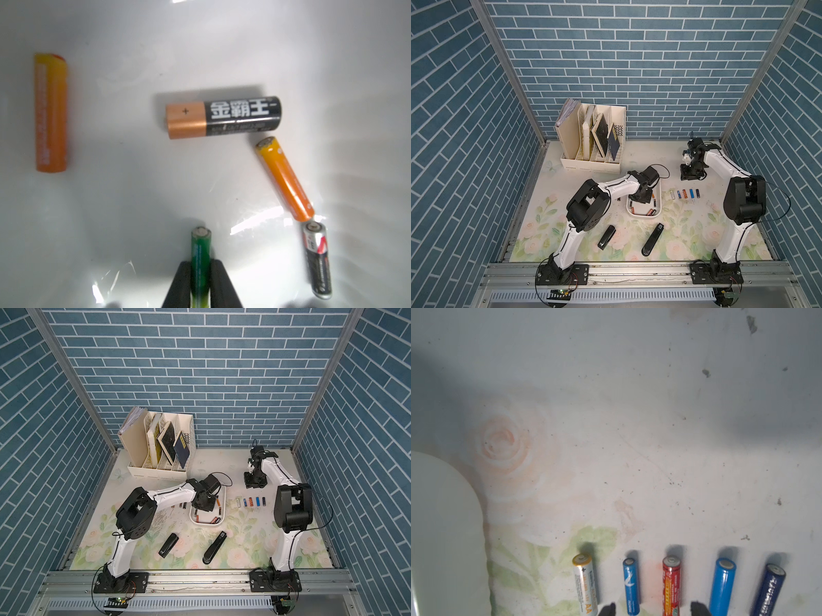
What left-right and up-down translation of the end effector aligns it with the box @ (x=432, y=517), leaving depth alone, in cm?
Left by 12.3 cm, then up by 1.1 cm

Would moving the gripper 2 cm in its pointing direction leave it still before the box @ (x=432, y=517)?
Yes

